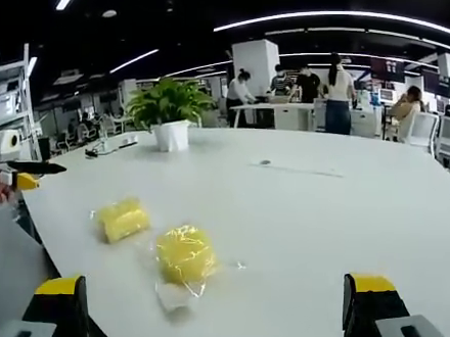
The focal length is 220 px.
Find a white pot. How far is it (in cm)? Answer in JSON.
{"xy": [171, 134], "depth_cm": 87.6}
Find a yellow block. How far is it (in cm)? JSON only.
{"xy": [122, 219], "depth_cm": 35.4}
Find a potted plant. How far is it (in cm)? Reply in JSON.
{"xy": [165, 108], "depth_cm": 81.7}
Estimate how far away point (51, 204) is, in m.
0.523
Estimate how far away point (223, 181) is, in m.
0.567
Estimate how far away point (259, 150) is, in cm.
83.2
